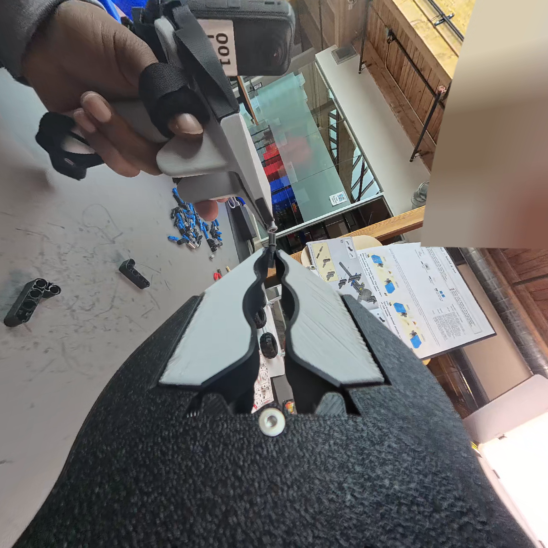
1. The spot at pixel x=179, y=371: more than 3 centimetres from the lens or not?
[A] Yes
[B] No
A
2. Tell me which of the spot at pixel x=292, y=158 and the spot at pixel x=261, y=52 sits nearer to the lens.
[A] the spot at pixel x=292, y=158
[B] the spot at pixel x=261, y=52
B
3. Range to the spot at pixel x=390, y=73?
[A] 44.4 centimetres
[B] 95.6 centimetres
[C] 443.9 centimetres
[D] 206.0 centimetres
C
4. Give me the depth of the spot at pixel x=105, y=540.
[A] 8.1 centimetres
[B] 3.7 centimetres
B
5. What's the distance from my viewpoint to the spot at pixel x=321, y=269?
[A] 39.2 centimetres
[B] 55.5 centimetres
B
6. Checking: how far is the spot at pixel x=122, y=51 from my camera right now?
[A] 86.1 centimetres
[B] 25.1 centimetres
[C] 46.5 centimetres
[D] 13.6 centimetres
D
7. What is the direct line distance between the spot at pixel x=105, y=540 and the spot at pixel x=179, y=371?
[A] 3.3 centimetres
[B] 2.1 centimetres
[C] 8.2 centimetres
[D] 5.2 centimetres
A
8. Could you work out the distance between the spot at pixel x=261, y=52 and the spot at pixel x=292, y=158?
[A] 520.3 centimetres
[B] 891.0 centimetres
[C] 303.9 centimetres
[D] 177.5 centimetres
A
